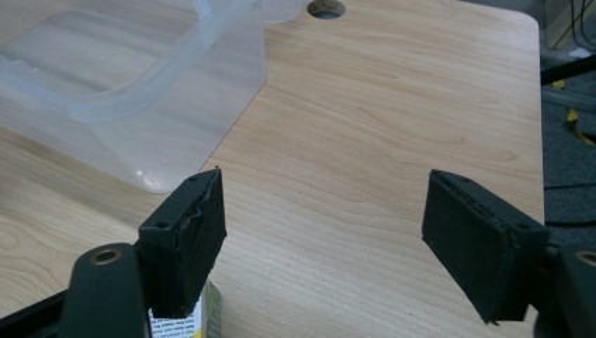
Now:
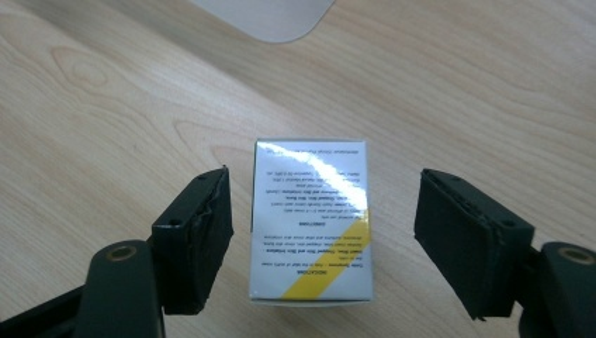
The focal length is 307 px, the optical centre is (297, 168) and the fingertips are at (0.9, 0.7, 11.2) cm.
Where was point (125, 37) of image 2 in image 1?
[40, 204]
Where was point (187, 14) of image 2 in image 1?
[95, 179]
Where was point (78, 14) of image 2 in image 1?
[4, 191]
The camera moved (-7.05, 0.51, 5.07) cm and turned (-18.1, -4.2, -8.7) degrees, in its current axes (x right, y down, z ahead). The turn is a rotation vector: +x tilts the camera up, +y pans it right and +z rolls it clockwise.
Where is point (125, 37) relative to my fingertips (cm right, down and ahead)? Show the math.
Match in image 1: (40, 204)
Lens distortion: small
With the camera's turn undone = (40, 204) rotated by (18.1, 4.2, 8.7) degrees = (74, 70)
Disparity in x = 74 - 125 = -51 px
Pixels from centre = 74 - 297 = -223 px
Depth = (focal length · move right - pixels from centre · move ahead) / disparity = (307 · (-7.05) - (-223) · 5.07) / (-51) = (-2164.35 - (-1130.61)) / (-51) = -1033.74 / (-51) = 20.3 cm
Right of the camera = (x - centre x) · depth / focal length = (125 - 297) · 20.3 / 307 = -11.4 cm
Down from the camera = (y - centre y) · depth / focal length = (37 - 168) · 20.3 / 307 = -8.7 cm
From the fingertips = (right, down, depth) - fingertips = (-11.4, -8.7, 20.3) - (0.9, 0.7, 11.2) = (-12.3, -9.4, 9.1) cm
If I closed now, would that point be between the fingertips? no
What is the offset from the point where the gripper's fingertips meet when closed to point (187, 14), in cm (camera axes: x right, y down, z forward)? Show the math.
Match in image 1: (95, 179)
Lens distortion: small
With the camera's turn undone = (95, 179) rotated by (18.1, 4.2, 8.7) degrees = (124, 52)
Disparity in x = 124 - 187 = -63 px
Pixels from centre = 124 - 297 = -173 px
Depth = (focal length · move right - pixels from centre · move ahead) / disparity = (307 · (-7.05) - (-173) · 5.07) / (-63) = (-2164.35 - (-877.11)) / (-63) = -1287.24 / (-63) = 20.4 cm
Right of the camera = (x - centre x) · depth / focal length = (187 - 297) · 20.4 / 307 = -7.3 cm
Down from the camera = (y - centre y) · depth / focal length = (14 - 168) · 20.4 / 307 = -10.2 cm
From the fingertips = (right, down, depth) - fingertips = (-7.3, -10.2, 20.4) - (0.9, 0.7, 11.2) = (-8.2, -10.9, 9.2) cm
If I closed now, would that point be between the fingertips? no
